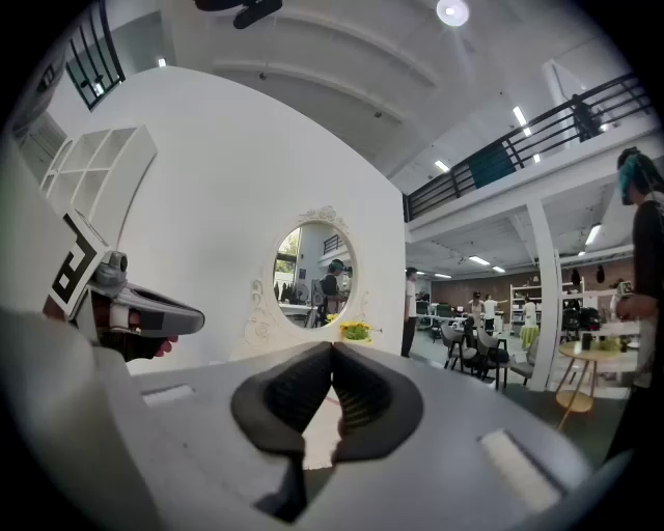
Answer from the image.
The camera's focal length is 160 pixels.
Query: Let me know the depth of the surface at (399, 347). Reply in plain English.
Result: The surface at (399, 347) appears at a camera distance of 100.8 centimetres.
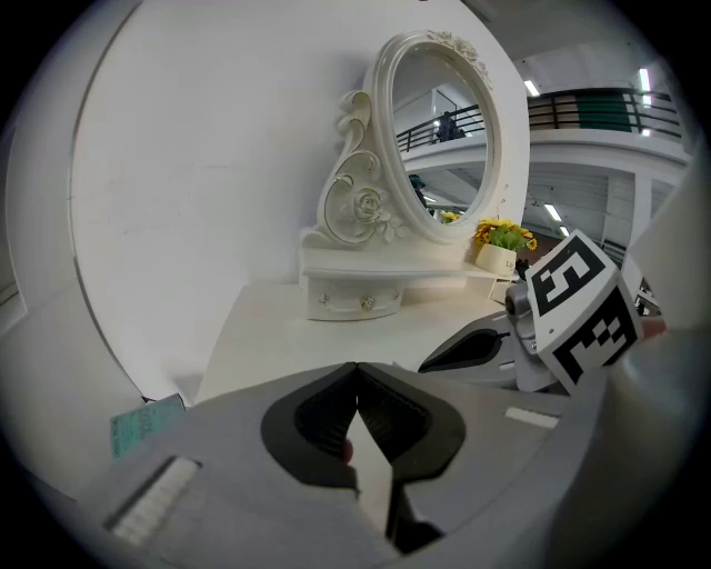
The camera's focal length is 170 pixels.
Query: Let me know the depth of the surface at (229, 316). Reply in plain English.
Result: The surface at (229, 316) appears at a camera distance of 23.1 centimetres.
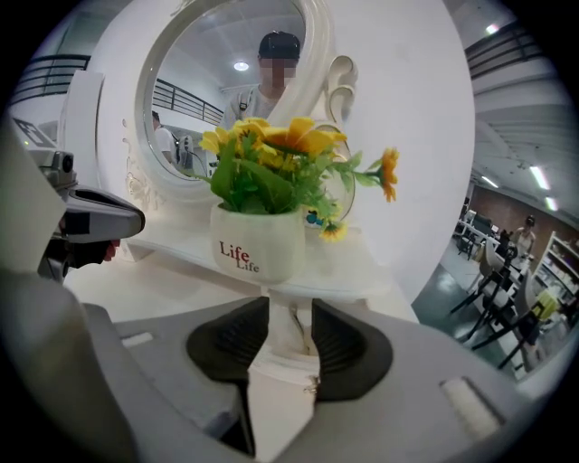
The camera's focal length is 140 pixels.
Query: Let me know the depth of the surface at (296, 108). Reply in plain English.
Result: The surface at (296, 108) appears at a camera distance of 16.5 centimetres.
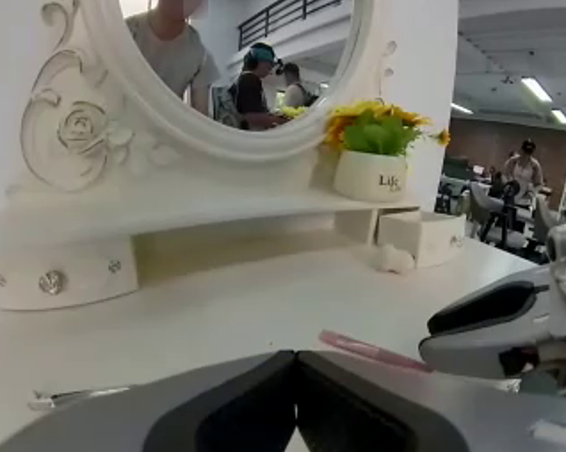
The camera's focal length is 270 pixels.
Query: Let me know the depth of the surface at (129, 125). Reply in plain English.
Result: The surface at (129, 125) appears at a camera distance of 32.2 centimetres.
